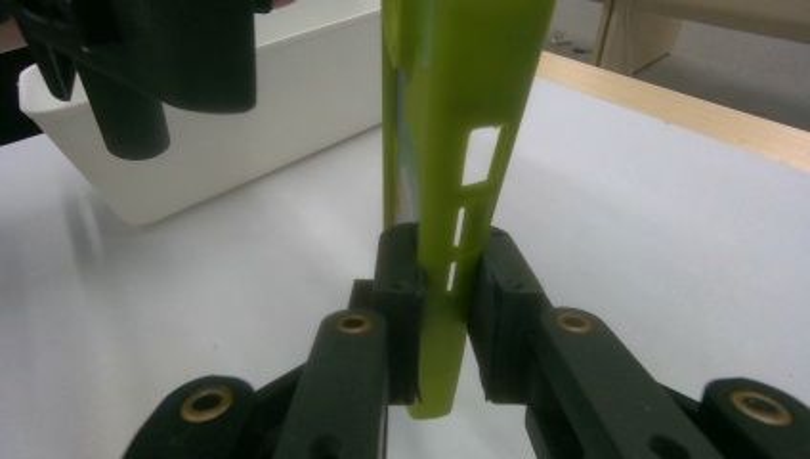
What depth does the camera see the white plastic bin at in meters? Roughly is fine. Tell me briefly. In this image, the depth of the white plastic bin is roughly 0.29 m.
